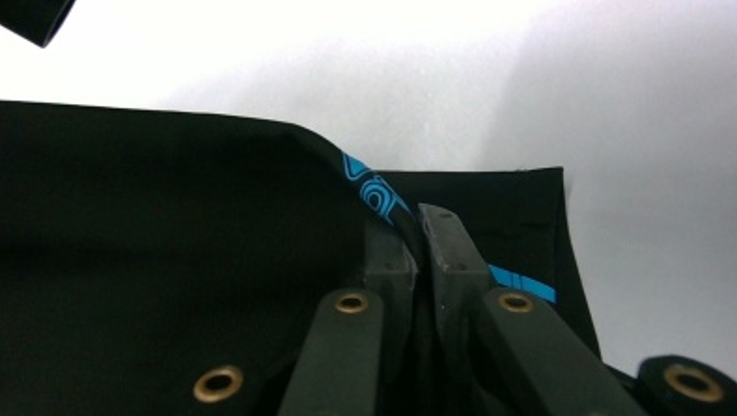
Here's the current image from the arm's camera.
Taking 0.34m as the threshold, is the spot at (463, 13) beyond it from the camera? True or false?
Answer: False.
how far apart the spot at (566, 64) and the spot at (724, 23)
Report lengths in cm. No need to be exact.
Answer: 8cm.
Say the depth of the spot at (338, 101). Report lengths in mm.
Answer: 214mm.
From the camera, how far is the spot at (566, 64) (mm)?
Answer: 206mm.
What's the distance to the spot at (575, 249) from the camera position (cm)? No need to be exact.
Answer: 15cm.
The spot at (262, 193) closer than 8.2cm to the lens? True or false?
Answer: False.
